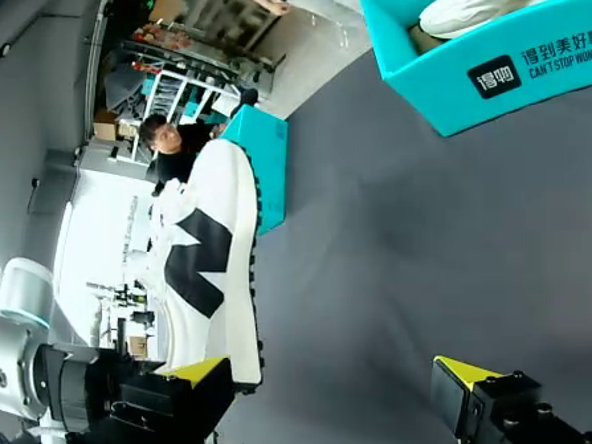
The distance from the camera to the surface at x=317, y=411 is 418 mm.
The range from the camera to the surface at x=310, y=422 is 423 mm.
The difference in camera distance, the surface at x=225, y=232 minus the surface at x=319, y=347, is -188 mm.
